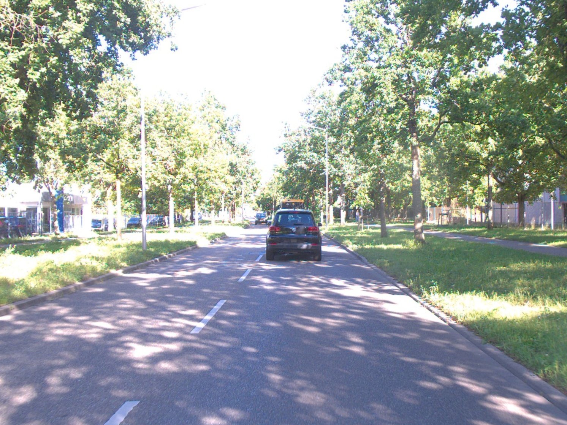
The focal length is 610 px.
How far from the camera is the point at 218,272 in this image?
16249 mm

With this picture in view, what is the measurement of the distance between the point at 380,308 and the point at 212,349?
3.76 meters

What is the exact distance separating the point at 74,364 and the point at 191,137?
34.1 m

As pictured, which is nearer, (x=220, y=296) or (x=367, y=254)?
(x=220, y=296)

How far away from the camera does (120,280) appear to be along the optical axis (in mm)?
15361

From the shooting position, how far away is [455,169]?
139ft

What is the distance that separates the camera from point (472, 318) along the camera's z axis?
8.32m

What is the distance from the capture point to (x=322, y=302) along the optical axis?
10.6 m

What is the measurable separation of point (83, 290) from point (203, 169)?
25.3 meters

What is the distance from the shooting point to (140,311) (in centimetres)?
1013

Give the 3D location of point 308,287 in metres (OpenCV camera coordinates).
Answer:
(0.53, 1.49, 12.79)

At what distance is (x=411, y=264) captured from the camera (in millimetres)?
15865

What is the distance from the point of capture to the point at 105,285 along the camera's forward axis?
14.5 m

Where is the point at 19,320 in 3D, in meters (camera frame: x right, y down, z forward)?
(-4.05, 1.58, 9.72)

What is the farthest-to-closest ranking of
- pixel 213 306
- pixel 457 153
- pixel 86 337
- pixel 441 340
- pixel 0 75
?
pixel 457 153
pixel 0 75
pixel 213 306
pixel 86 337
pixel 441 340

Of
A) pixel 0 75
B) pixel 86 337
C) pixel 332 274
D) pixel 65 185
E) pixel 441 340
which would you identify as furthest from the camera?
pixel 65 185

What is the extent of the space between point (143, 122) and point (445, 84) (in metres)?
13.4

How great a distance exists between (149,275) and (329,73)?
34.4ft

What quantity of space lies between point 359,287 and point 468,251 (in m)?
8.67

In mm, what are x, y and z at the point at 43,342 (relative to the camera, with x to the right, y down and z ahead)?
(-2957, 1529, 7789)

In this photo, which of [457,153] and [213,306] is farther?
[457,153]

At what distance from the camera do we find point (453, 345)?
281 inches

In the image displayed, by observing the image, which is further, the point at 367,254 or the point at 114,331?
the point at 367,254
